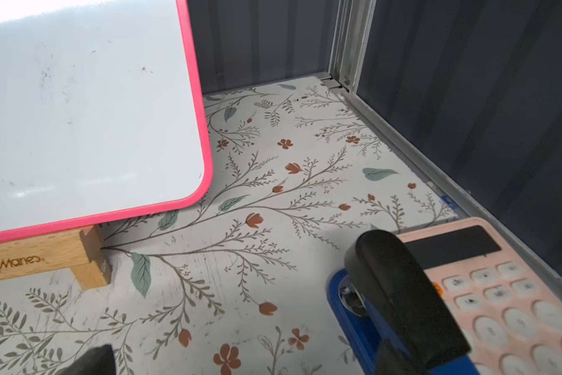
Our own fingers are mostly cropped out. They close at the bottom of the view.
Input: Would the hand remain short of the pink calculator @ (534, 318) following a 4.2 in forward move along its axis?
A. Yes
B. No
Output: B
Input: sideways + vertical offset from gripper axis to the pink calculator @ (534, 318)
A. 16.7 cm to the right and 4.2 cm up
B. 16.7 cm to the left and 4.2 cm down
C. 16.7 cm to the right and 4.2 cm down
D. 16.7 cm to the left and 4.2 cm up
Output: C
